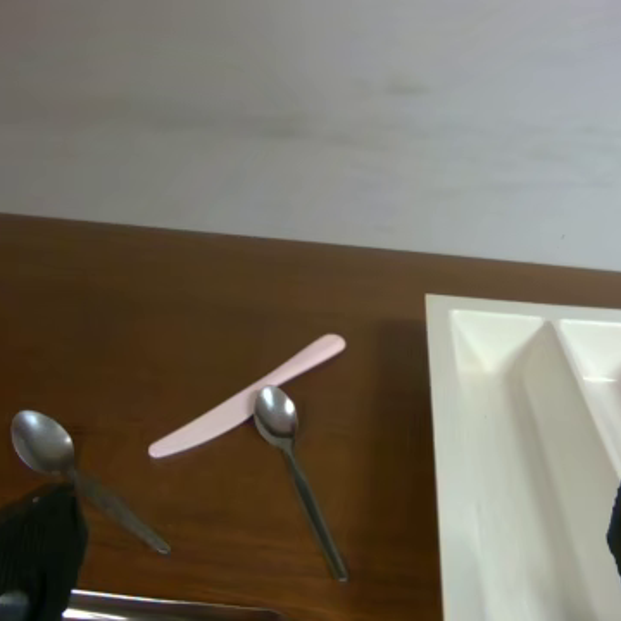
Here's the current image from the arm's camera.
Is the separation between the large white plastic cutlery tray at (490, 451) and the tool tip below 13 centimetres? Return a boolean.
False
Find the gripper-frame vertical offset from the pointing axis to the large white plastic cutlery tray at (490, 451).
16.5 centimetres down
